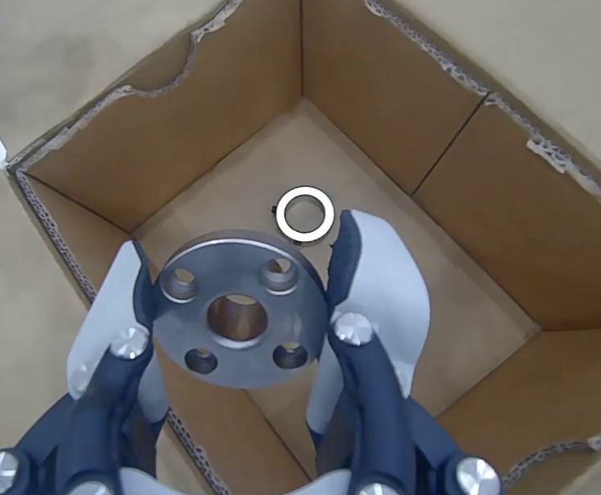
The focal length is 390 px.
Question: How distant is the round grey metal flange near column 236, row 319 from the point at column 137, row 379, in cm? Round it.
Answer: 4

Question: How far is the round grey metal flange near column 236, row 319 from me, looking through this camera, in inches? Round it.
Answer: 5

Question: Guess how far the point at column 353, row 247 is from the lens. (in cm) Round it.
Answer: 10

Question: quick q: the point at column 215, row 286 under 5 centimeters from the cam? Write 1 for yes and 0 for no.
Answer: 0

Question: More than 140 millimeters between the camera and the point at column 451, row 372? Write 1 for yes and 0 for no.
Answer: 1

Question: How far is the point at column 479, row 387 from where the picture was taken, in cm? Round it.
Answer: 30

